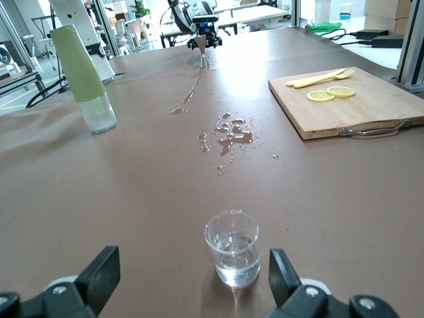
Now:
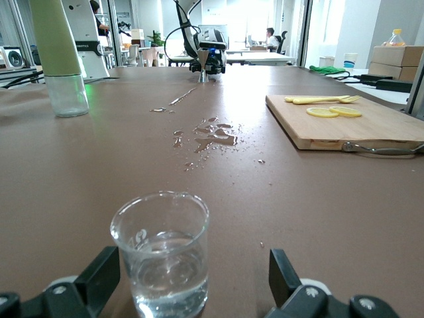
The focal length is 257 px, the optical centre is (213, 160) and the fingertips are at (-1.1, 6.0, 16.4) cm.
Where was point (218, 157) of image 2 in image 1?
[241, 157]
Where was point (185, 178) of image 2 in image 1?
[221, 181]
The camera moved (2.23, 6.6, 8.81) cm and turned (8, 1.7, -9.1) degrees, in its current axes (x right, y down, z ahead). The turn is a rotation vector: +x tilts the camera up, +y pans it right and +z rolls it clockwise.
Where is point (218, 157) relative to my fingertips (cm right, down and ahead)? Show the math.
In image 1: (241, 157)
Lens distortion: small
Without the rotation = (241, 157) rotated by (-8, -1.7, 9.1) degrees = (231, 197)
Shift in y = 197 - 157 = 40 px
Pixels from centre = 197 - 160 = 37 px
Depth = (focal length · move down - pixels from centre · move ahead) / shift = (257 · 6.6 - 37 · 8.81) / 40 = (1696.2 - 325.97) / 40 = 1370.23 / 40 = 34.3 cm
Right of the camera = (x - centre x) · depth / focal length = (218 - 213) · 34.3 / 257 = 0.7 cm
Down from the camera = (y - centre y) · depth / focal length = (157 - 160) · 34.3 / 257 = -0.4 cm
From the fingertips = (right, down, depth) - fingertips = (0.7, -0.4, 34.3) - (-1.1, 6.0, 16.4) = (1.8, -6.4, 17.9) cm
Between the fingers? no
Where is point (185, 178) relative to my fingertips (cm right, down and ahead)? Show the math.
In image 1: (221, 181)
Lens distortion: small
Without the rotation = (221, 181) rotated by (-8, -1.7, 9.1) degrees = (207, 218)
Shift in y = 218 - 178 = 40 px
Pixels from centre = 218 - 160 = 58 px
Depth = (focal length · move down - pixels from centre · move ahead) / shift = (257 · 6.6 - 58 · 8.81) / 40 = (1696.2 - 510.98) / 40 = 1185.22 / 40 = 29.6 cm
Right of the camera = (x - centre x) · depth / focal length = (185 - 213) · 29.6 / 257 = -3.2 cm
Down from the camera = (y - centre y) · depth / focal length = (178 - 160) · 29.6 / 257 = 2.1 cm
From the fingertips = (right, down, depth) - fingertips = (-3.2, 2.1, 29.6) - (-1.1, 6.0, 16.4) = (-2.1, -3.9, 13.2) cm
Between the fingers? no
